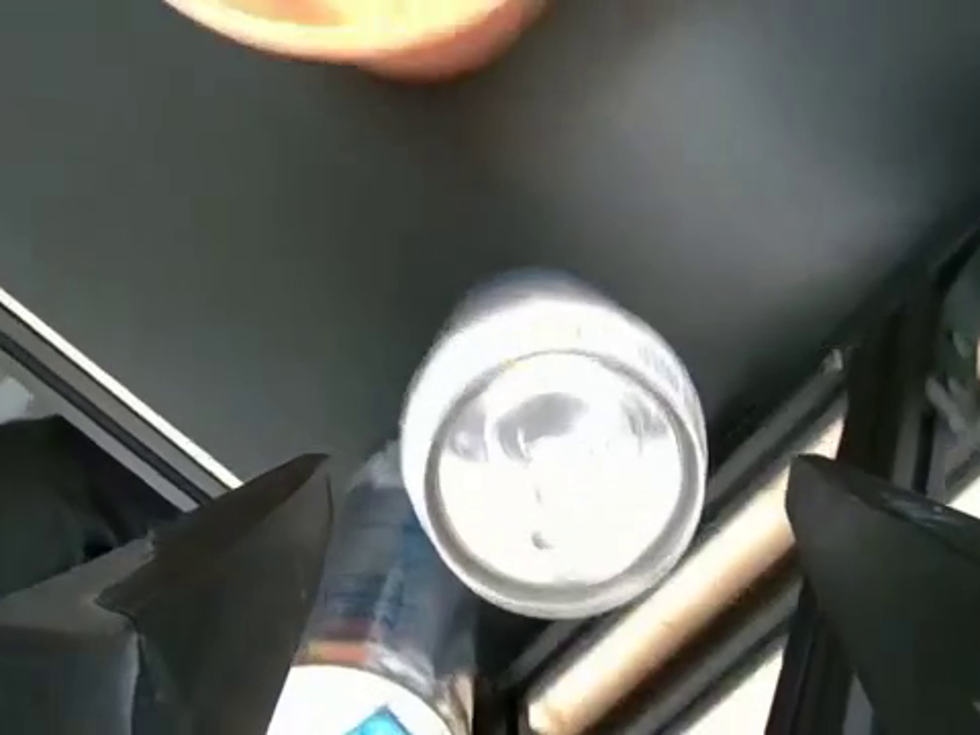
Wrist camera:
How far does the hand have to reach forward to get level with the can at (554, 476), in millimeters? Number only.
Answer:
18
